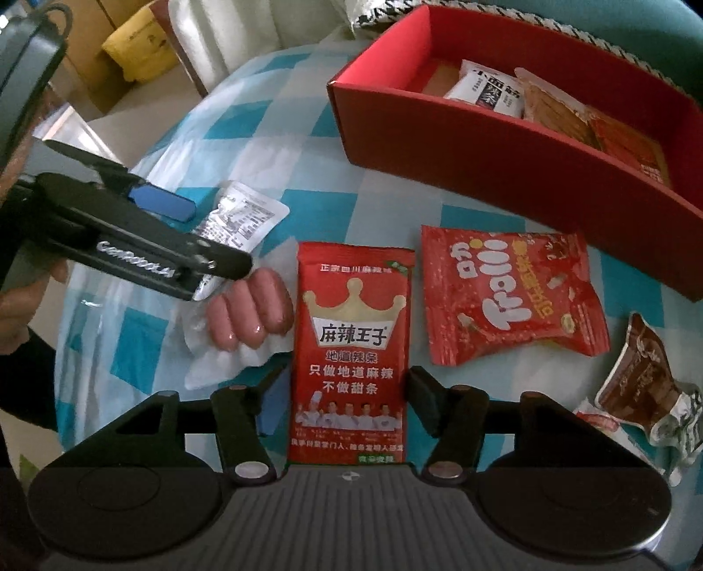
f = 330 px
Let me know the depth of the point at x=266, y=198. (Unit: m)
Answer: Its depth is about 0.223 meters.
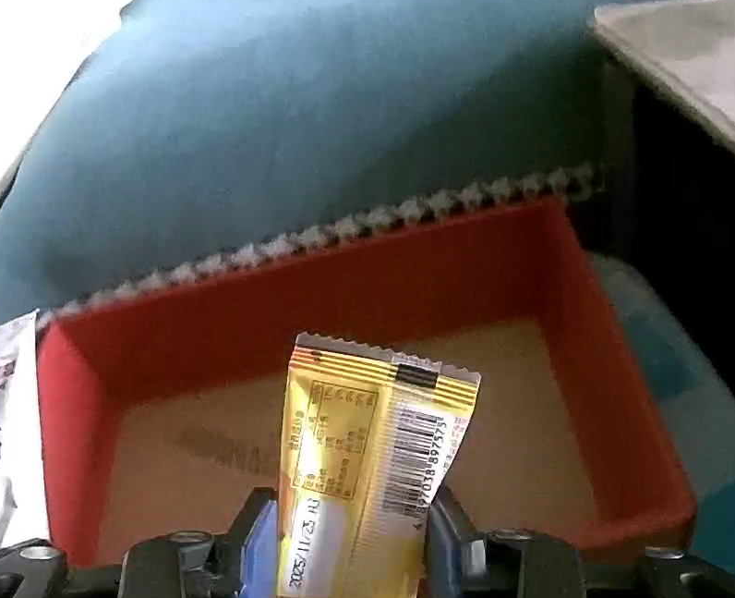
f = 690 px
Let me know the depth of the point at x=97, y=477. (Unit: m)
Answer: Its depth is about 0.350 meters.
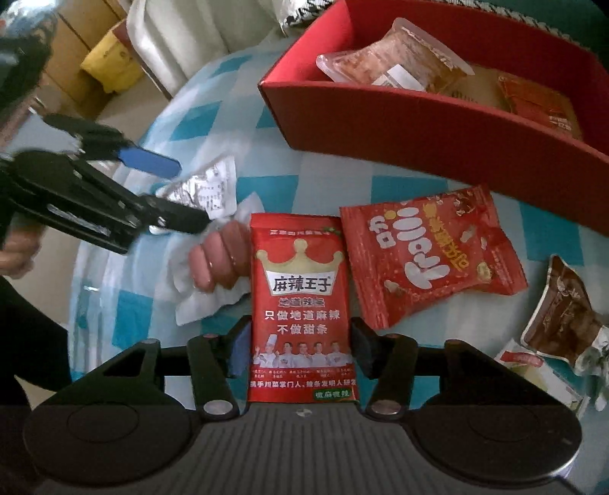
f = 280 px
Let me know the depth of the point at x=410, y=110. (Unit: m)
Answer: Its depth is about 0.140 meters.
